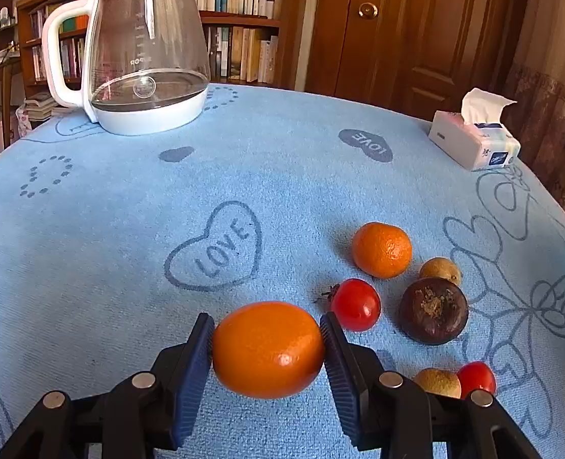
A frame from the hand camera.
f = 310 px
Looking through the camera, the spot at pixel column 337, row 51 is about 109.6 cm away.
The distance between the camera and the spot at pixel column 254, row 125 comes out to 34.1 cm.
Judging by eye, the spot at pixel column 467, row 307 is 15.8 cm from the camera.
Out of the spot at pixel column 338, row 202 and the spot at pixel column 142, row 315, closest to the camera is the spot at pixel column 142, row 315.
